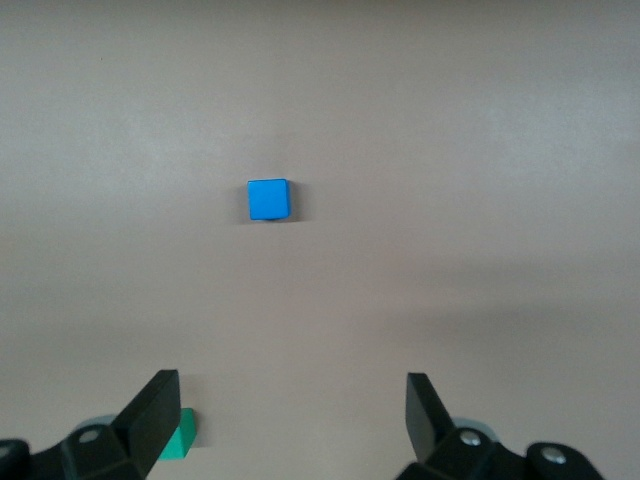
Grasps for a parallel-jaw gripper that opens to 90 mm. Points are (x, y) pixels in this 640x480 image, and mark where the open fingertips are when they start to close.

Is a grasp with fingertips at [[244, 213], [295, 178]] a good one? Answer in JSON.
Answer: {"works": true}

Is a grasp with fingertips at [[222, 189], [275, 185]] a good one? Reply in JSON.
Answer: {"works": false, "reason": "finger_hits_object"}

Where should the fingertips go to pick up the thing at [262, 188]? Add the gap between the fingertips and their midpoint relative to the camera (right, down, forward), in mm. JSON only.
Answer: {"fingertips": [[245, 199], [298, 197]], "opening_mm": 71, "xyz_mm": [-67, -57, 514]}

